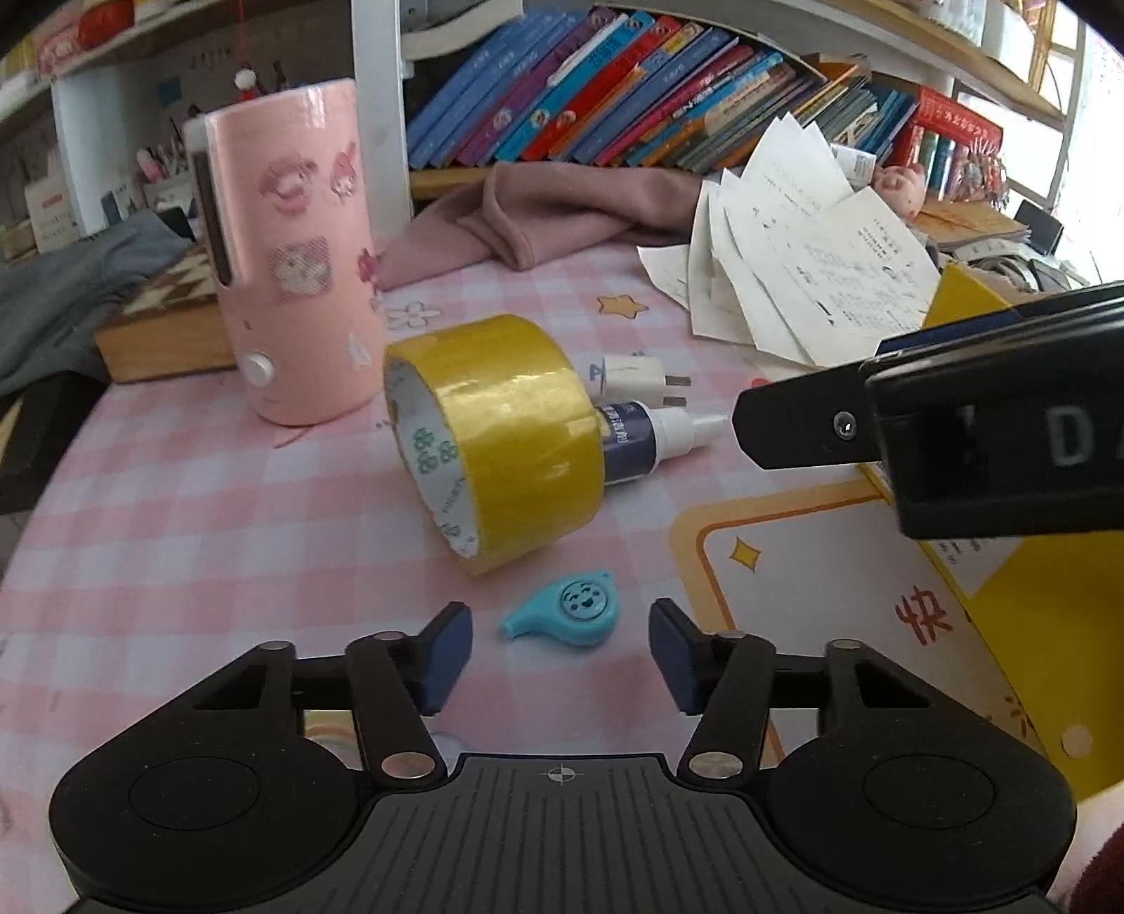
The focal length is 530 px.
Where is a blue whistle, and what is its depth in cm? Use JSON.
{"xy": [564, 617], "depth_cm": 16.8}
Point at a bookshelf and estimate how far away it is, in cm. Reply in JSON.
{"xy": [633, 92], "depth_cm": 43.9}
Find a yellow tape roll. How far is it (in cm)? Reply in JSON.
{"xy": [503, 440], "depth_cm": 13.9}
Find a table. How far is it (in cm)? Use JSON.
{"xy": [176, 507], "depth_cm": 20.2}
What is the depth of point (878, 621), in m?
0.179
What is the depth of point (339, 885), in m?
0.038
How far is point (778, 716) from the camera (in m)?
0.153
